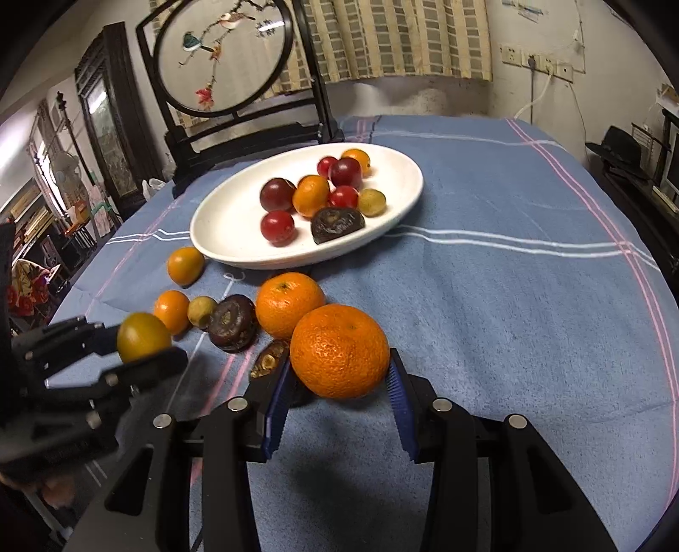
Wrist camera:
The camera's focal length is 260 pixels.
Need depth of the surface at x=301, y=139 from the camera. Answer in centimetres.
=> 40.6
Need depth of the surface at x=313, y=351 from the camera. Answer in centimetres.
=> 10.1
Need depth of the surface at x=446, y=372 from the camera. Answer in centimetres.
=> 13.4
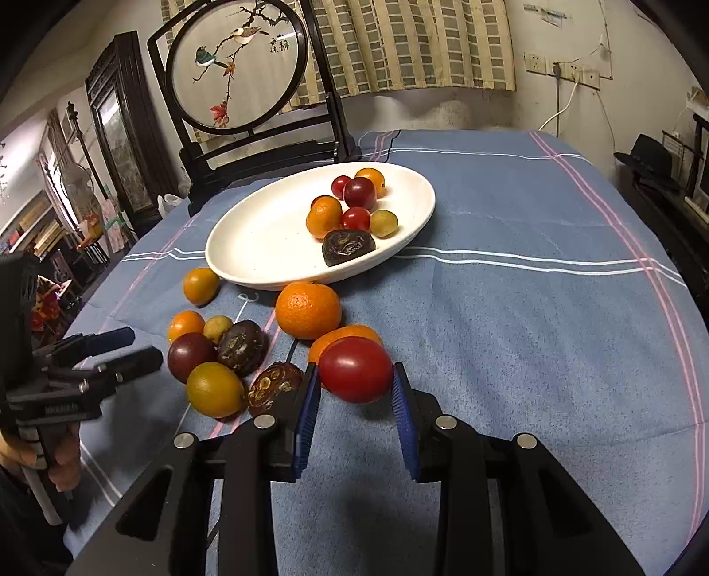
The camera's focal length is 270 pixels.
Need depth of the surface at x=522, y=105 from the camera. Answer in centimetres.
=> 68.1
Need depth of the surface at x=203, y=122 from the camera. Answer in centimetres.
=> 39.0
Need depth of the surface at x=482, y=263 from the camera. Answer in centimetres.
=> 21.0
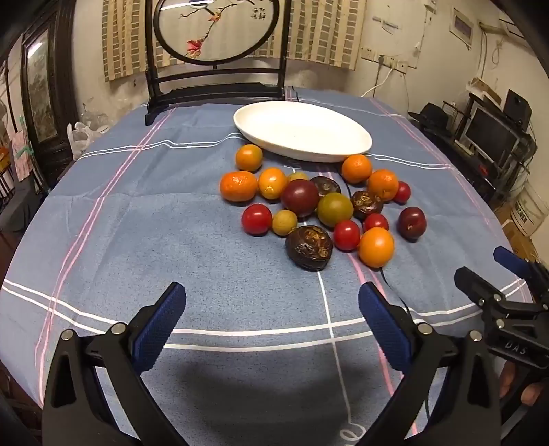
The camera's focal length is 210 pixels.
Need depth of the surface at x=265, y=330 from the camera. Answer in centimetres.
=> 14.9
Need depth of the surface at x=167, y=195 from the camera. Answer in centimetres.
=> 24.1
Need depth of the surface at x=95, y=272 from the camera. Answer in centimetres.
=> 16.1
